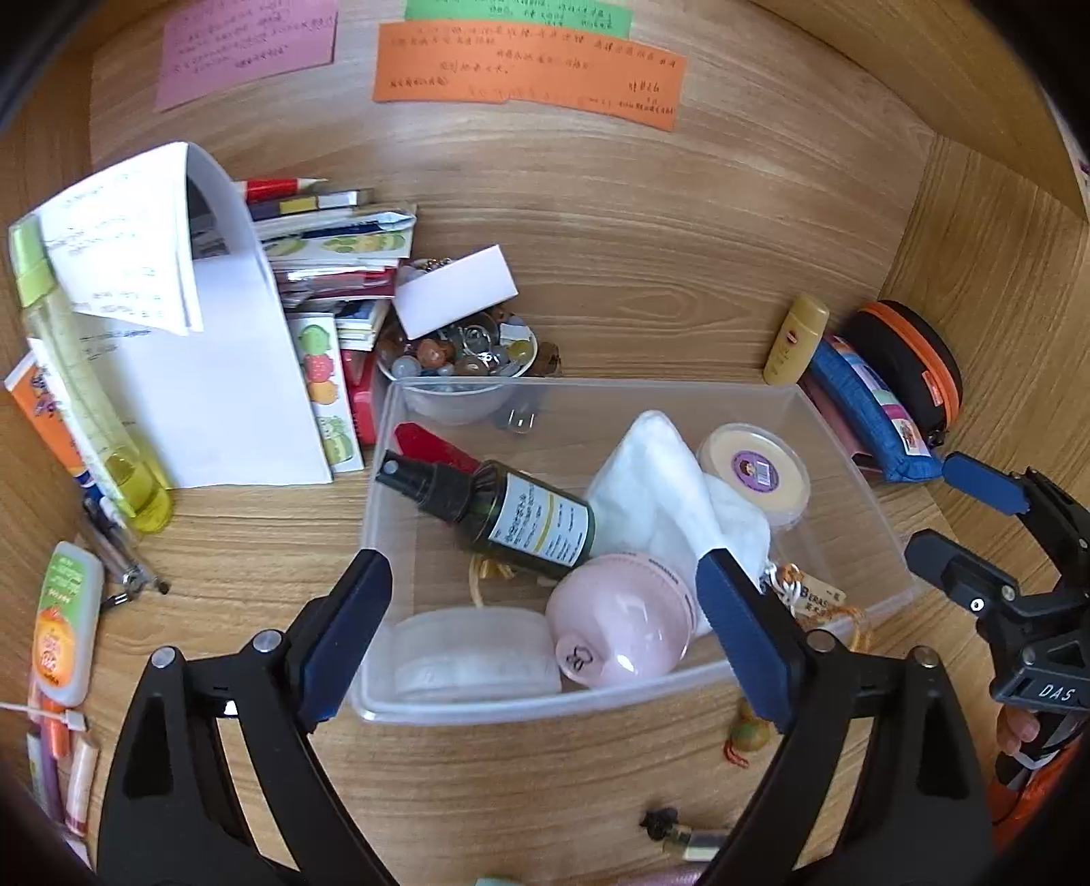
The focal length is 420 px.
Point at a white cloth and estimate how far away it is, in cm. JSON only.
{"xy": [652, 499], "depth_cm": 16.9}
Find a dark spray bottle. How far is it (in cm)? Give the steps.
Location: (505, 515)
Edges: (468, 548), (504, 465)
Size in the image = sqrt((504 - 468)^2 + (548 - 465)^2) = 90 px
Real size ≈ 3.7 cm
Depth = focal length * real size / size in the image = 420 * 3.7 / 90 = 17.3 cm
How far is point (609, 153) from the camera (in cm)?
24.6
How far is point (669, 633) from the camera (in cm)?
14.5
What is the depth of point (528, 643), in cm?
13.5
